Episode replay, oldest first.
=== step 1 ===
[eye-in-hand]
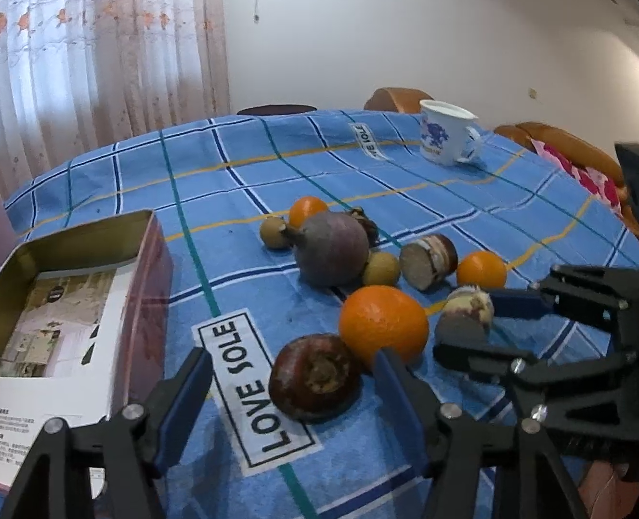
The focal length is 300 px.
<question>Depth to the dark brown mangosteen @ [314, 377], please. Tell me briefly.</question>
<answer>Depth: 11.8 cm.</answer>
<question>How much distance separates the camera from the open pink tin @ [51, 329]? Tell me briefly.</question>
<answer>The camera is 14.4 cm from the open pink tin @ [51, 329].</answer>
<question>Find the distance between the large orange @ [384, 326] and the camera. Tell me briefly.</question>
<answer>Estimated at 13.0 cm.</answer>
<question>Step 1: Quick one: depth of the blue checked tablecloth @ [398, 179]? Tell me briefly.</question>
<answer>About 36.3 cm.</answer>
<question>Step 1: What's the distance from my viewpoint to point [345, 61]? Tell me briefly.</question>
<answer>Looks like 207.5 cm.</answer>
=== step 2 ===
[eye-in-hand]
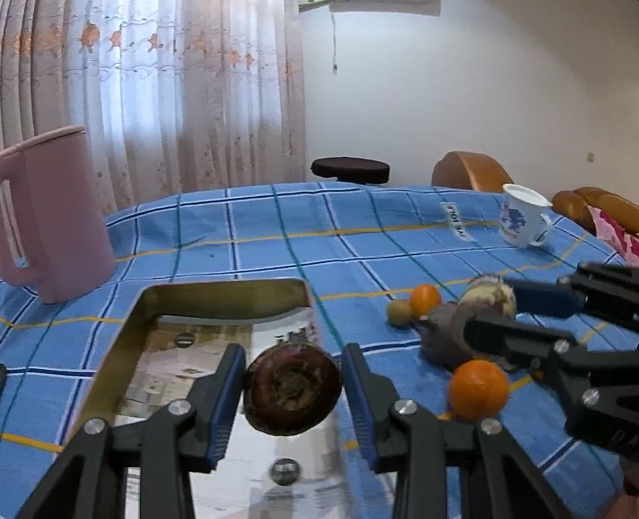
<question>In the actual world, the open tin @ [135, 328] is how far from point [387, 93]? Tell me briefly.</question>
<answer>263.3 cm</answer>
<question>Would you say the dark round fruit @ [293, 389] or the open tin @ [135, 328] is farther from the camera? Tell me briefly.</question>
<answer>Probably the open tin.</answer>
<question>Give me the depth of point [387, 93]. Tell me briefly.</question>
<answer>It's about 222.8 cm away.</answer>
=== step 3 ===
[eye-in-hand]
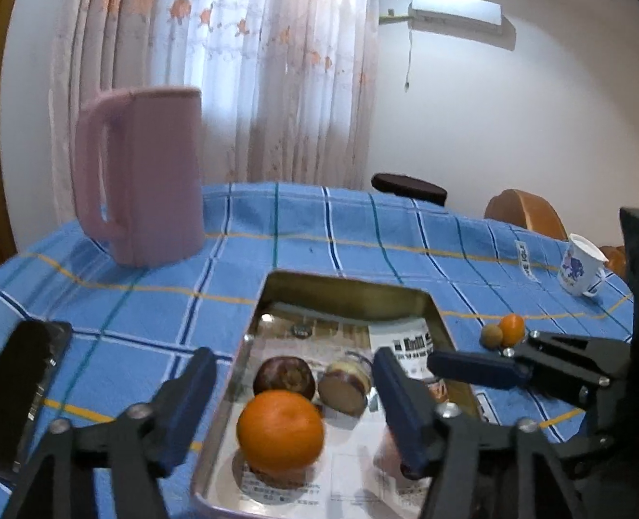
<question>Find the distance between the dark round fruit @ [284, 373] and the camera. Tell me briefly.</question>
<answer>Approximately 17.2 cm.</answer>
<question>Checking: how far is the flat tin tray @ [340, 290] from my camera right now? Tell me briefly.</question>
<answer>That's 26.1 cm.</answer>
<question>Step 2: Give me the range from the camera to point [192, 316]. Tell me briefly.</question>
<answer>Estimated at 25.4 cm.</answer>
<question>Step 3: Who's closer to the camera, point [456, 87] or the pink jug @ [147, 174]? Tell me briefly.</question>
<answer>The pink jug @ [147, 174], it seems.</answer>
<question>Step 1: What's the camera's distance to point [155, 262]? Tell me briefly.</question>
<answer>About 16.5 cm from the camera.</answer>
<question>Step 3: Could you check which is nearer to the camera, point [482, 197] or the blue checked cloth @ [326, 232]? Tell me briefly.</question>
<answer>The blue checked cloth @ [326, 232] is nearer the lens.</answer>
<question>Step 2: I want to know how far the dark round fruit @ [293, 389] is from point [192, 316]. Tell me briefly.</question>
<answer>approx 18.4 cm</answer>
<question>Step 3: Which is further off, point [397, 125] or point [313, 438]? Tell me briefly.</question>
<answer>The farther one is point [397, 125].</answer>
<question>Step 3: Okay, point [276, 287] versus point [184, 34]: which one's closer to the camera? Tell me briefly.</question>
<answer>That would be point [276, 287].</answer>
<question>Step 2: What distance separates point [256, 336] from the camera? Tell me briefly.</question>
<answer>The camera is 24.6 cm from point [256, 336].</answer>
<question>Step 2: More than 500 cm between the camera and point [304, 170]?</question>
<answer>no</answer>
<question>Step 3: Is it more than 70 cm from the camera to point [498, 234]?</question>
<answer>no</answer>
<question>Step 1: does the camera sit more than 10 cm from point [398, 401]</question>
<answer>no</answer>
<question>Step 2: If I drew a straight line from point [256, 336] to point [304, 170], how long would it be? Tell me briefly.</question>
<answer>About 249.2 cm apart.</answer>
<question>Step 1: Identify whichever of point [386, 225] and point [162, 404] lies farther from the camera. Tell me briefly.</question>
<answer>Point [386, 225].</answer>
